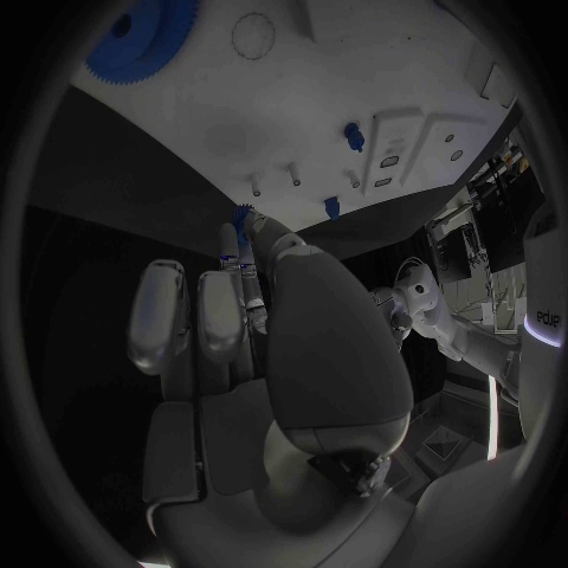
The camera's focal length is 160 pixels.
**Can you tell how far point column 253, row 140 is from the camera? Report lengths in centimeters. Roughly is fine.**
About 11 centimeters from the camera.

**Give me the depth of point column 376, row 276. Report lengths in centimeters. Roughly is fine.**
Estimated at 103 centimeters.

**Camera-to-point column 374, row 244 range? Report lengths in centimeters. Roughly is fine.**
That's 51 centimeters.

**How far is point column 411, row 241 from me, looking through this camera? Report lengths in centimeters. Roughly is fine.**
It's roughly 106 centimeters from the lens.

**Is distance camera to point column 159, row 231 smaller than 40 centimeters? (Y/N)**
Y

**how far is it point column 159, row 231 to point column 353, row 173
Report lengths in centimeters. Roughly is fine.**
They're about 26 centimeters apart.

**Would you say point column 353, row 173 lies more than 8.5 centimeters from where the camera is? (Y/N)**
Y

